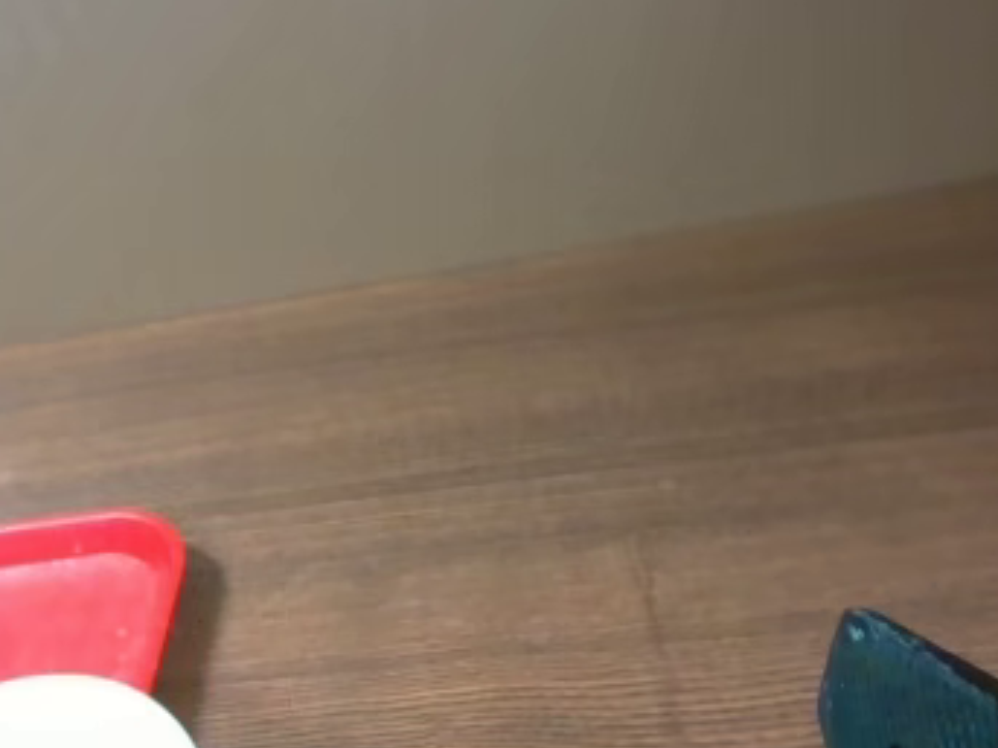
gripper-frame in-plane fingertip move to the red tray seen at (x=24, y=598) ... Left: 0.15 meters, down: 0.21 meters.
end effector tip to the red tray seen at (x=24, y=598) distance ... 0.35 meters.
